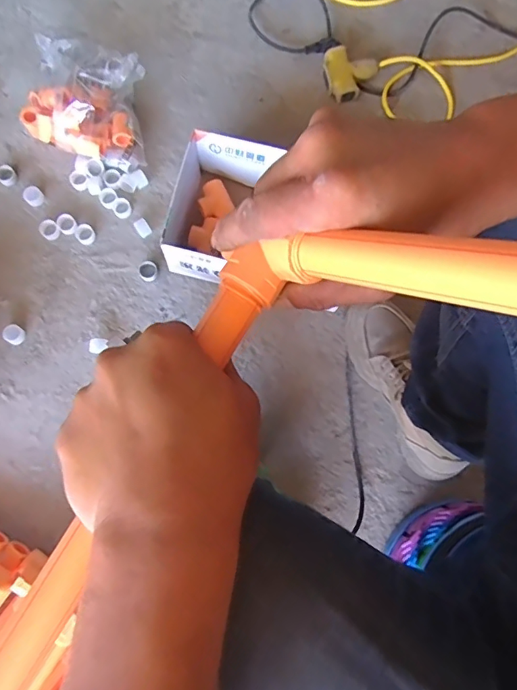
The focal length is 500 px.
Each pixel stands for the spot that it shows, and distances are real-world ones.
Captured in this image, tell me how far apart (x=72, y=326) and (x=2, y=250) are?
16.7cm

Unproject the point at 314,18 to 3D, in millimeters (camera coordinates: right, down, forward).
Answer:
(100, -582, 883)

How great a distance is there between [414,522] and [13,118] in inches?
35.36

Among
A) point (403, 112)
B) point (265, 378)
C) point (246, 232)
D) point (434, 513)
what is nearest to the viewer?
point (246, 232)

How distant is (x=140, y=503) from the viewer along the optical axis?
20.4 centimetres

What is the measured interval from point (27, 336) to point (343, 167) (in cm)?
67.6

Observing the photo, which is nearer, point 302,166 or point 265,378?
point 302,166

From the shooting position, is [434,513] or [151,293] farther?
[151,293]

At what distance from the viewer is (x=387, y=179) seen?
22.2 cm

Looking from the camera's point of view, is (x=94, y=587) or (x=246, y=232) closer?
(x=94, y=587)

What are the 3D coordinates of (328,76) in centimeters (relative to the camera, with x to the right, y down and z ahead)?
(11.9, -45.5, 83.8)

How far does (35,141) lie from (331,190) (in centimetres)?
77.7

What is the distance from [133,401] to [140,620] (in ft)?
0.289

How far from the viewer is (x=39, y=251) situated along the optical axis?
787 millimetres

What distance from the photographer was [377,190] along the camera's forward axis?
0.221m

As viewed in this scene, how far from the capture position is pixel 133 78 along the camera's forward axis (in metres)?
0.760

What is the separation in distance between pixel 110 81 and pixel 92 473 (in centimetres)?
70.3

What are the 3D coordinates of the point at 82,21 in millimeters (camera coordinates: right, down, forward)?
(-311, -572, 877)

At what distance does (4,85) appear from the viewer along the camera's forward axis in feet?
2.753

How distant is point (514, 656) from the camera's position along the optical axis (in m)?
0.356

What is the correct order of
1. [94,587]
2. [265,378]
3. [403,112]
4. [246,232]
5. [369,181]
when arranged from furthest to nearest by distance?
[403,112], [265,378], [246,232], [369,181], [94,587]

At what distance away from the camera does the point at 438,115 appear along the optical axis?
871 millimetres

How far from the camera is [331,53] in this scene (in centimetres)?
82.9
